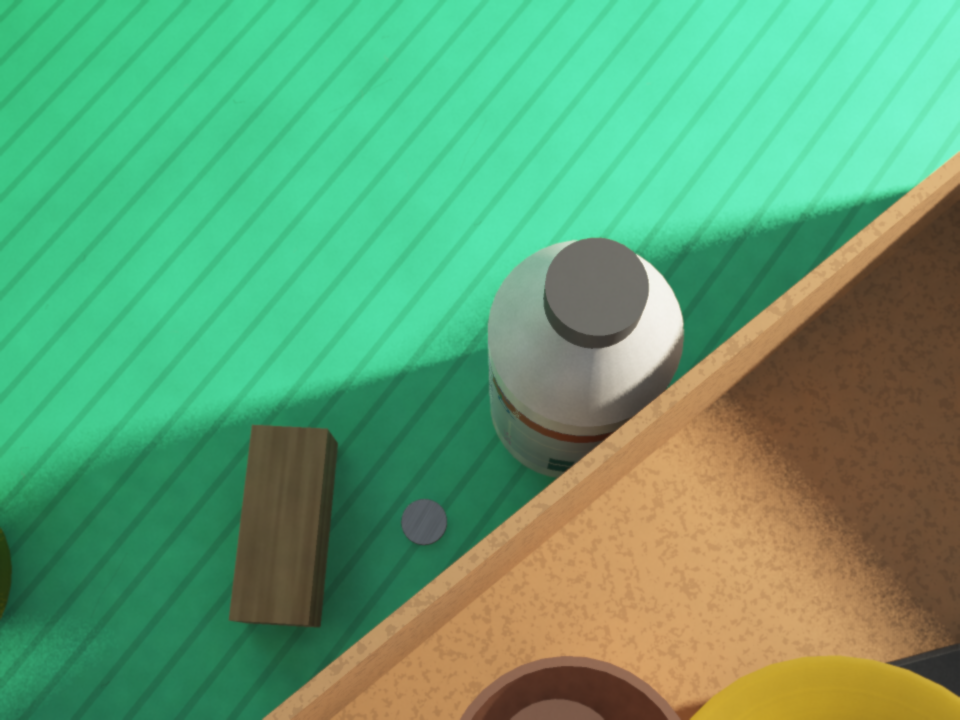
What's the as-the-crow-flies distance from the coin at (424, 522) to the block at (284, 527)?
5.7cm.
how far apart the bottle at (578, 349) and the surface at (681, 584)
14.2cm.
Next: the bottle at (578, 349) or the block at (284, 527), which is closer to the camera?
The bottle.
For my depth test, please say which of the surface at (681, 584) and the surface at (634, 259) is the farther object.
The surface at (681, 584).
